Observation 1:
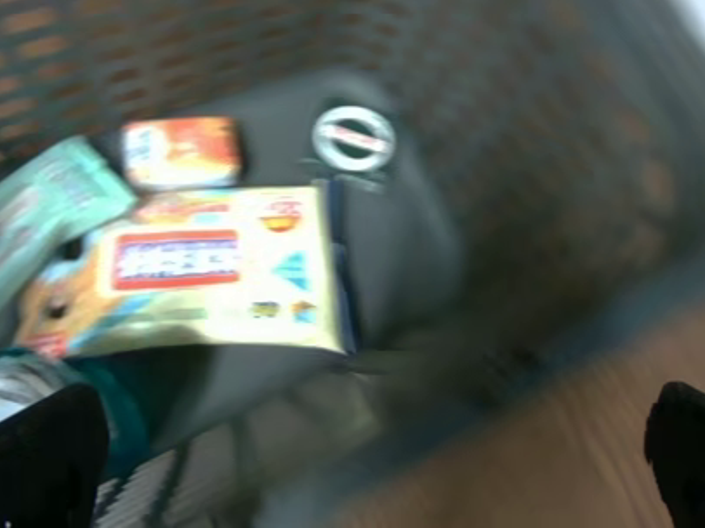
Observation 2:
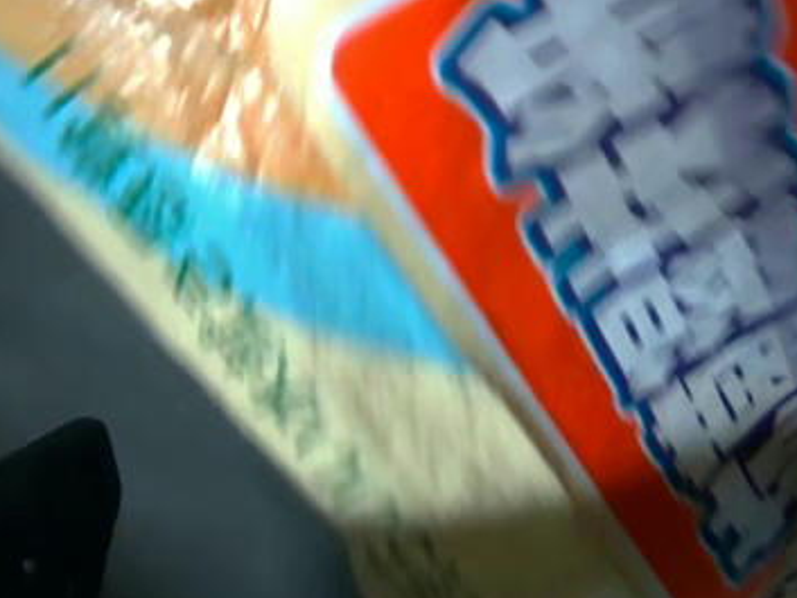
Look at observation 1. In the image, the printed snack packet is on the left.
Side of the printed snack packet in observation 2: right.
